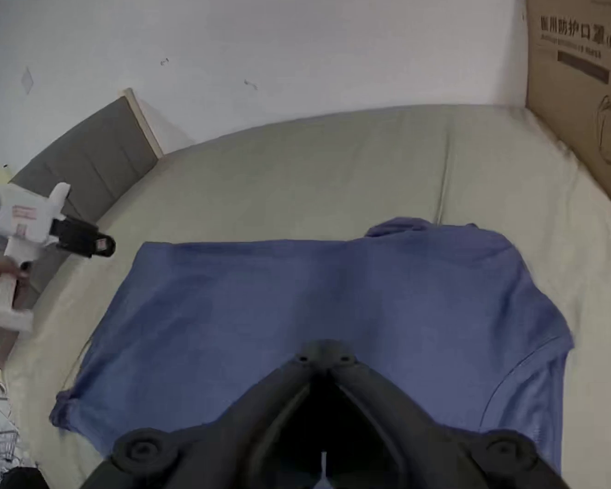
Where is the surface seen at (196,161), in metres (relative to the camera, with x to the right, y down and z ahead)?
(-0.379, -0.280, 0.824)

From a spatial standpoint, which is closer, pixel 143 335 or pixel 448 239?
pixel 448 239

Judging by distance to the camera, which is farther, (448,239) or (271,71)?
(271,71)

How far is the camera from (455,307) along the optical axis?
23.1cm

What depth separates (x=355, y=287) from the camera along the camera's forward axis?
0.287m

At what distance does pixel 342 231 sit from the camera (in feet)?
1.234

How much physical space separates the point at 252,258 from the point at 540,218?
439 mm

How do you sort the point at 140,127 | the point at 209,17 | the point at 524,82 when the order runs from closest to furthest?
the point at 524,82 → the point at 209,17 → the point at 140,127

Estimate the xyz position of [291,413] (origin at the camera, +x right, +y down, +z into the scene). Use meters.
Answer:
(-0.005, 0.051, 0.069)

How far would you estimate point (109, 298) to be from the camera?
1.387ft

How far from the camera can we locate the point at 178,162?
2.984 ft

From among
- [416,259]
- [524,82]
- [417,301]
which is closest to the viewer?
[417,301]

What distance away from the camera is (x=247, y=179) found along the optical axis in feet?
1.922

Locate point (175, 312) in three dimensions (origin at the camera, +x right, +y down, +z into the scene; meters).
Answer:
(-0.192, 0.101, 0.351)

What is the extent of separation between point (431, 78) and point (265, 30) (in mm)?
545

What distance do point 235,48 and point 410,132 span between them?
0.650 m

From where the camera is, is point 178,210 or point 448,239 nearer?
point 448,239

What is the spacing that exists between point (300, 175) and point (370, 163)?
14.5cm

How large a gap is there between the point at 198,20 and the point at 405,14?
2.245 ft

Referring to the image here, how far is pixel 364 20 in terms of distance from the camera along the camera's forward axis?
0.559 m

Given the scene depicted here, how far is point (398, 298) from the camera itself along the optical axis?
10.09 inches

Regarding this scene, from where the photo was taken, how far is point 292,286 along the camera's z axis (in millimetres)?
328

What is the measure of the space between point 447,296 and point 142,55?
4.227 feet
